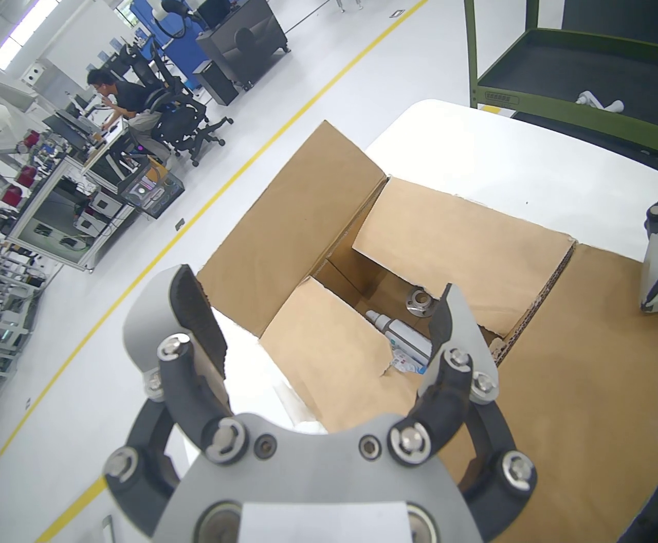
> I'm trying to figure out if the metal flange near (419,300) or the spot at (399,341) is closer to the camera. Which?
the spot at (399,341)
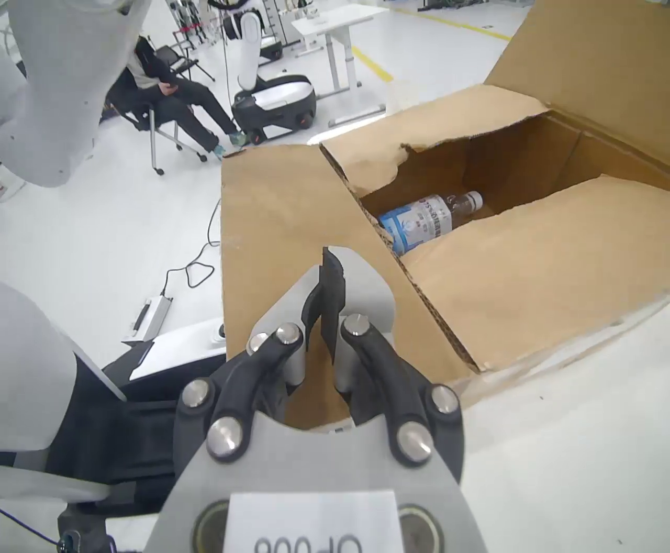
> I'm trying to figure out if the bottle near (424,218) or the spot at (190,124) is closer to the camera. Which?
the bottle near (424,218)
